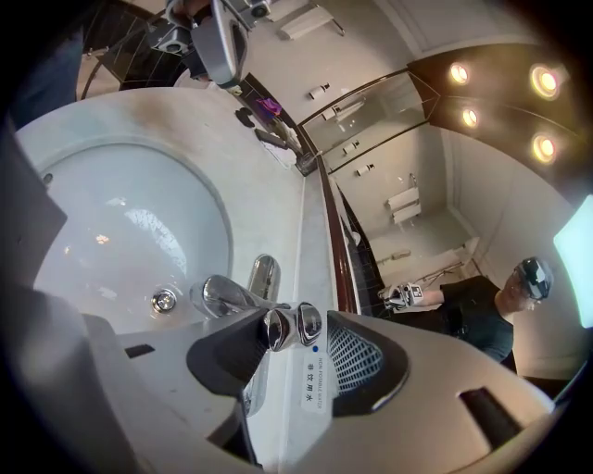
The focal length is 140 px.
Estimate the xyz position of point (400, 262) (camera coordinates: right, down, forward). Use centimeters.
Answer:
(117.6, 27.3, 138.2)

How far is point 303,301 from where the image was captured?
0.28m

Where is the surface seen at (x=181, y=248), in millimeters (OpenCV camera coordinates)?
(-213, 18, 212)

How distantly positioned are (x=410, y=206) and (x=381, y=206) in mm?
329

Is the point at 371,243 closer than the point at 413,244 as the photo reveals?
No

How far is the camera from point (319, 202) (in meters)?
0.48

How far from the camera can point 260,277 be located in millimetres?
244

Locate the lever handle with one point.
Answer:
(298, 325)

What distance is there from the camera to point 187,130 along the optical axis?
0.21 metres

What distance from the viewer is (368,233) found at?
1.67 meters

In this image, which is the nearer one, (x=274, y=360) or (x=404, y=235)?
(x=274, y=360)

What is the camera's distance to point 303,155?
0.79 meters

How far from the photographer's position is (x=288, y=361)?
201 mm

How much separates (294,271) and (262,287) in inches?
4.41

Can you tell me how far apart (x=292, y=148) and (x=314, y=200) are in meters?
0.51

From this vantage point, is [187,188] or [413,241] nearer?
[187,188]

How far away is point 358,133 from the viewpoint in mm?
970

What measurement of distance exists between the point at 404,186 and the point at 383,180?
0.854 feet
